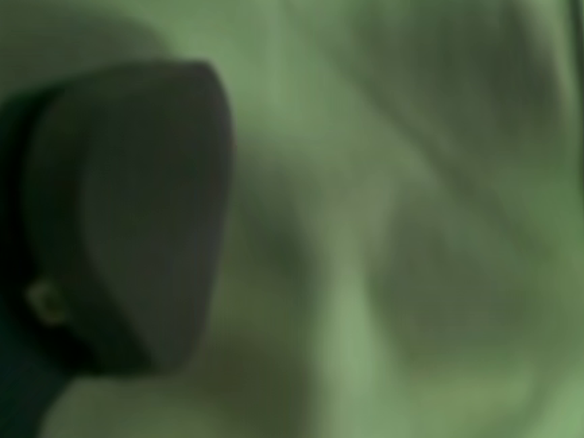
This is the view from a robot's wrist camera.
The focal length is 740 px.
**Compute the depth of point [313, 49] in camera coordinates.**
Roughly 14.9 cm

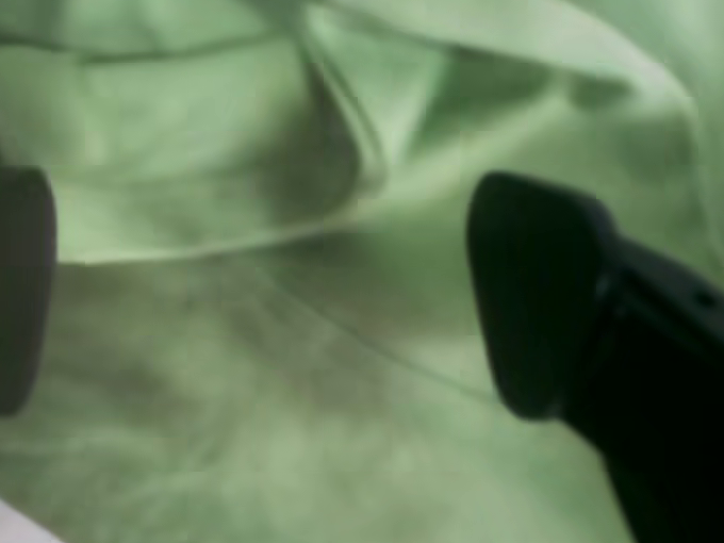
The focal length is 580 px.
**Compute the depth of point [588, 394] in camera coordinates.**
Roughly 7.9 cm

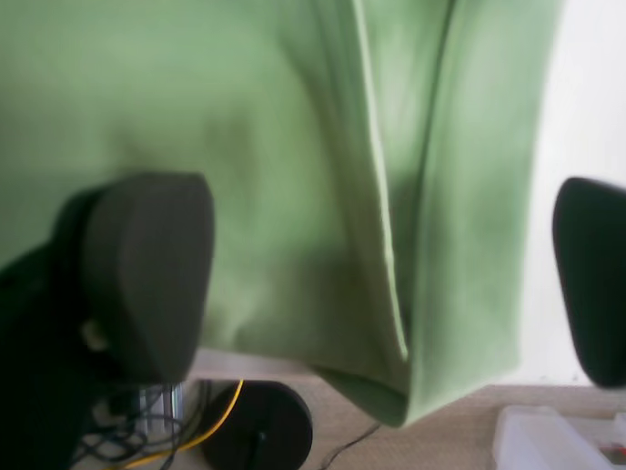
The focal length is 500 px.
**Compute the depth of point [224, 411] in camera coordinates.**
Roughly 98.6 cm

